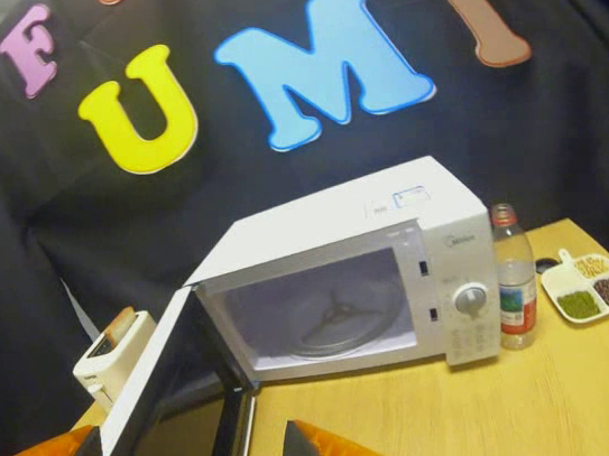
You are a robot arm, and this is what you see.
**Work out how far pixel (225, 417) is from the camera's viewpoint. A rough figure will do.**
16 inches

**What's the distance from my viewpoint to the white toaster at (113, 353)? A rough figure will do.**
22 inches

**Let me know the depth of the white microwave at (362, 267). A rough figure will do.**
19 inches

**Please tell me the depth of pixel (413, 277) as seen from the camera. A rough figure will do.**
17 inches

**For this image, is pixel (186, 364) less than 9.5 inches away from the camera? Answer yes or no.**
No

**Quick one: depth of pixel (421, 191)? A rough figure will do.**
19 inches

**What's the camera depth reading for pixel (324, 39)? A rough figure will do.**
25 inches

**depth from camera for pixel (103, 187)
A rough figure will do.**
34 inches

